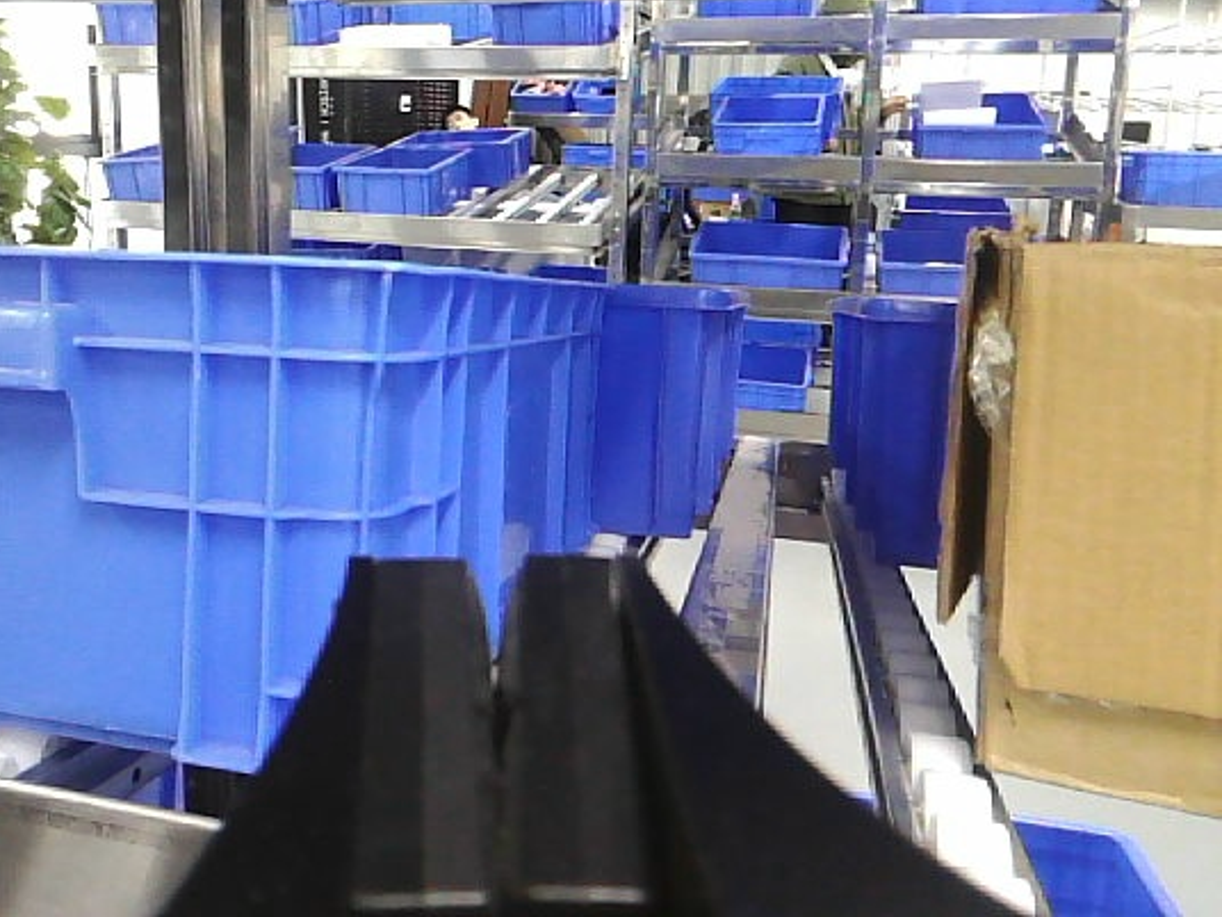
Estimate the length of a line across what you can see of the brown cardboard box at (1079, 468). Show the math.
Real size: about 19.0 cm
Edge pixels: (1079, 242), (1079, 785)
Size in pixels = 785 - 242 = 543 px
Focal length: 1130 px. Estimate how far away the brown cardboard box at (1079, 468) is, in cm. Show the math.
Depth = focal length * real size / size in pixels = 1130 * 19.0 / 543 = 39.5 cm
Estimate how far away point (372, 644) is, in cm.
9.8
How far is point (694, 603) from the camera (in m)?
0.527
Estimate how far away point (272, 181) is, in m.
1.074
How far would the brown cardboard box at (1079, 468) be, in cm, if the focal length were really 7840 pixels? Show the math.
Depth = focal length * real size / size in pixels = 7840 * 19.0 / 543 = 274.3 cm
